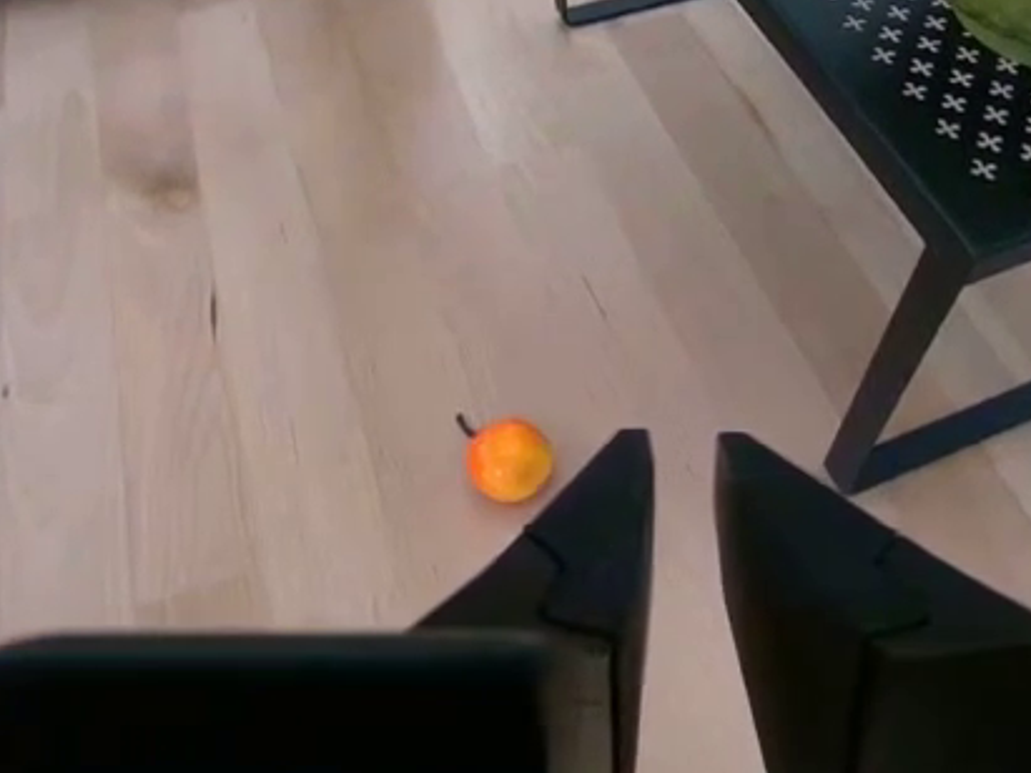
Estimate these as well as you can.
Input: Width across the orange fruit at [510, 460], please.
Output: 3.3cm.
Input: Estimate how far from the lens the orange fruit at [510, 460] is.
Output: 30.3cm.
